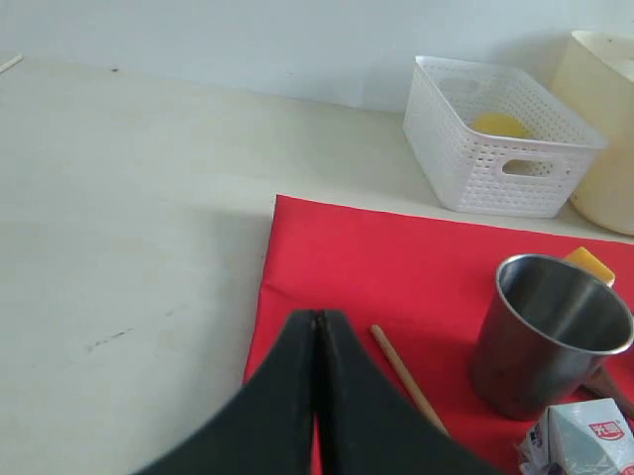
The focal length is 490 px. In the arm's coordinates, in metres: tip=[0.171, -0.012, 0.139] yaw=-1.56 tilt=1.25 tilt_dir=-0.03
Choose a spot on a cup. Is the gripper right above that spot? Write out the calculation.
Cup: at (556, 321)
Where the gripper would land: below the image
Gap right in the image: about 0.174 m
Gap up in the image: about 0.133 m
Image right, in the arm's axes = (cos(yaw), sin(yaw)) = (cos(-1.56), sin(-1.56)) = (0.011, -1.000)
Image up, in the arm's axes = (-sin(yaw), cos(yaw)) = (1.000, 0.011)
Move = gap right * image right + gap up * image up = 0.174 * (0.011, -1.000) + 0.133 * (1.000, 0.011) = (0.135, -0.173) m
Goal = tip + move = (0.171, -0.012) + (0.135, -0.173) = (0.306, -0.185) m
Distance to move = sqrt(0.135^2 + (-0.173)^2) = 0.219 m
Lined up (within 0.02 m)? 0.219 >= 0.02, so no
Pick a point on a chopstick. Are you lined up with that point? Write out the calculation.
Chopstick: at (381, 340)
Where the gripper would land: below the image
Gap right in the image: about 0.067 m
Gap up in the image: about 0.131 m
Image right, in the arm's axes = (cos(yaw), sin(yaw)) = (cos(-1.56), sin(-1.56)) = (0.011, -1.000)
Image up, in the arm's axes = (-sin(yaw), cos(yaw)) = (1.000, 0.011)
Move = gap right * image right + gap up * image up = 0.067 * (0.011, -1.000) + 0.131 * (1.000, 0.011) = (0.132, -0.066) m
Goal = tip + move = (0.171, -0.012) + (0.132, -0.066) = (0.303, -0.078) m
Distance to move = sqrt(0.132^2 + (-0.066)^2) = 0.148 m
Lined up (within 0.02 m)? 0.148 >= 0.02, so no
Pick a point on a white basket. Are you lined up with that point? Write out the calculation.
White basket: at (463, 160)
Where the gripper would land: below the image
Gap right in the image: about 0.155 m
Gap up in the image: about 0.316 m
Image right, in the arm's axes = (cos(yaw), sin(yaw)) = (cos(-1.56), sin(-1.56)) = (0.011, -1.000)
Image up, in the arm's axes = (-sin(yaw), cos(yaw)) = (1.000, 0.011)
Move = gap right * image right + gap up * image up = 0.155 * (0.011, -1.000) + 0.316 * (1.000, 0.011) = (0.318, -0.152) m
Goal = tip + move = (0.171, -0.012) + (0.318, -0.152) = (0.489, -0.164) m
Distance to move = sqrt(0.318^2 + (-0.152)^2) = 0.352 m
Lined up (within 0.02 m)? 0.352 >= 0.02, so no
